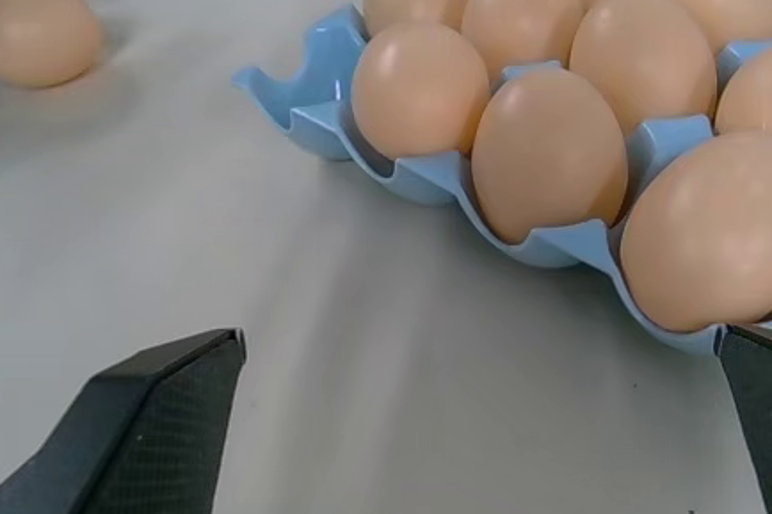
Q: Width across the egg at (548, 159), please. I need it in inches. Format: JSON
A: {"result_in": 1.5}
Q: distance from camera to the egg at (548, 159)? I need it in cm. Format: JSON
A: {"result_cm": 17.0}
